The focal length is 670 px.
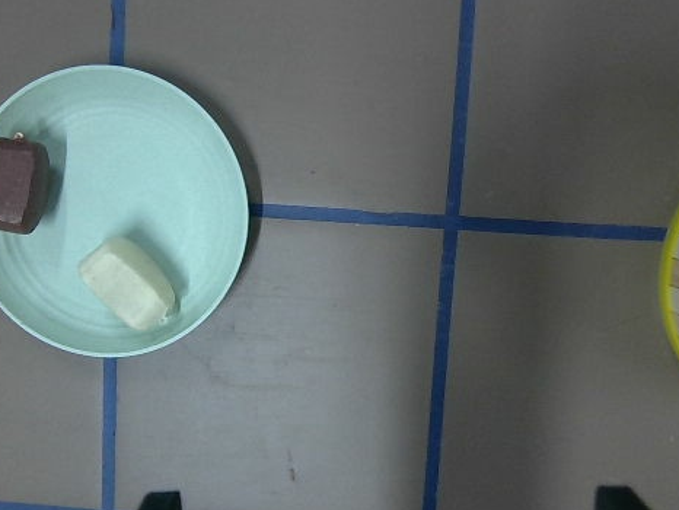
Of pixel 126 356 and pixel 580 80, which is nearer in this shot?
pixel 580 80

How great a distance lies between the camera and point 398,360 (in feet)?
1.601

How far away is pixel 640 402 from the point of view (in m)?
0.485

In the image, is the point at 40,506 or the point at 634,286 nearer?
the point at 634,286

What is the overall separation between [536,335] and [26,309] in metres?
0.363

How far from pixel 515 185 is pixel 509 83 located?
2.76 inches

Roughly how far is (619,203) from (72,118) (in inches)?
15.30

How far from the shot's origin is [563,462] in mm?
491

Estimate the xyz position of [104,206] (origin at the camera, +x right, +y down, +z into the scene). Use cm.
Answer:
(-16.8, -3.5, 48.2)

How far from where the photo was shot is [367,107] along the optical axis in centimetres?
47.1

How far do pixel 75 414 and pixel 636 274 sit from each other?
0.420 metres

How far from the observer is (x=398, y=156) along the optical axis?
1.553 ft

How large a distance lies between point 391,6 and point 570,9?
12.1 cm

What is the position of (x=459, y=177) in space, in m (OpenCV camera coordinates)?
(0.084, -0.055, 0.473)

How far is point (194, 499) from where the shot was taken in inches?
19.85

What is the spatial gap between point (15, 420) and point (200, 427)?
0.140 m

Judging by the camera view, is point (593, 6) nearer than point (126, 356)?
Yes

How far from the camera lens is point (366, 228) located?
479mm

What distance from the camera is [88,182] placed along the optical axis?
48.0 cm

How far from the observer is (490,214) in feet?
1.559

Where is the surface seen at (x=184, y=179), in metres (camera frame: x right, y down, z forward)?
(-0.110, -0.053, 0.478)
